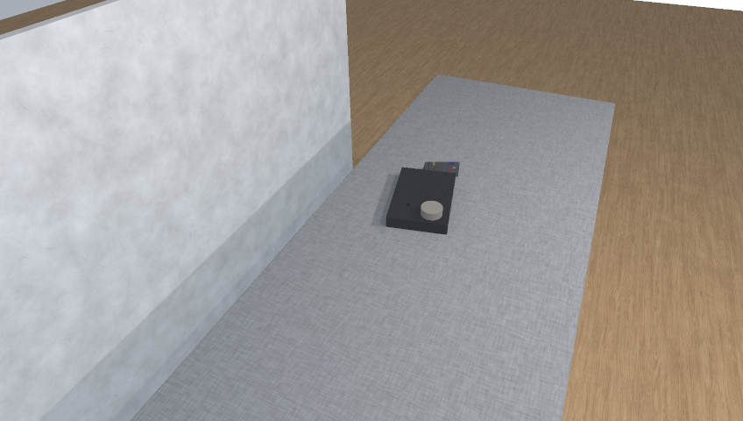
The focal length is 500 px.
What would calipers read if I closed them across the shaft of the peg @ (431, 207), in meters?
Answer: 0.042
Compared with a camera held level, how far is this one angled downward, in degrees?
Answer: 38
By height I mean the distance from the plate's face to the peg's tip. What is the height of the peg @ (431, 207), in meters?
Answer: 0.016
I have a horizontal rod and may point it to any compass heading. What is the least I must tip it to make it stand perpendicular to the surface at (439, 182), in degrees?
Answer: 90
